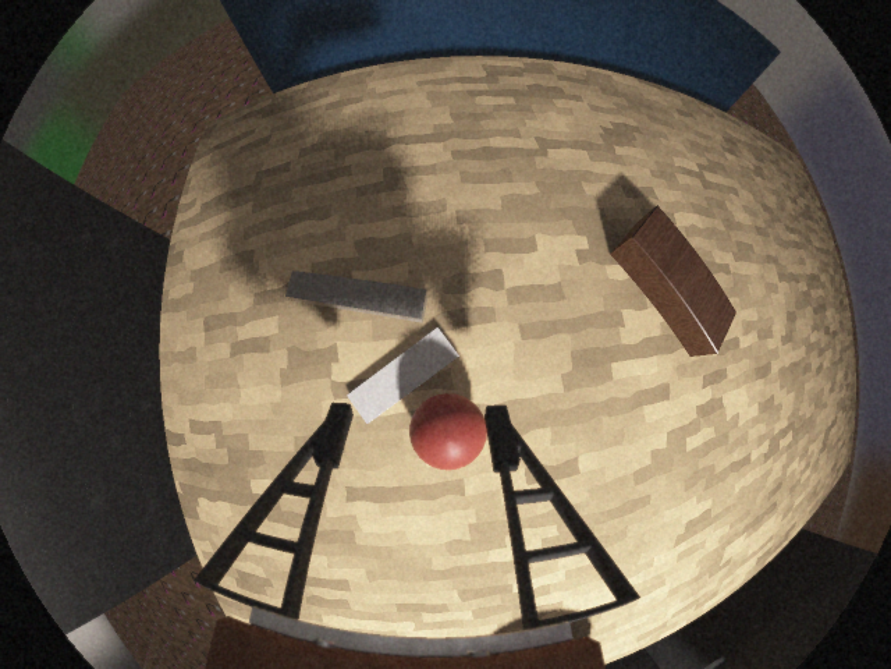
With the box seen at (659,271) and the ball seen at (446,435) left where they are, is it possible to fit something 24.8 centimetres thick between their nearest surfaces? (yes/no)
no

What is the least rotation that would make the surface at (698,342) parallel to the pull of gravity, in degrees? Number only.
0

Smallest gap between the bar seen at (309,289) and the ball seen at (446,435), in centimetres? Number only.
4.2

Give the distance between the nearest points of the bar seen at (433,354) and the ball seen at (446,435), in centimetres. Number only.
1.2

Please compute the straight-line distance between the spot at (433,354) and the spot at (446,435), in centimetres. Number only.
5.2

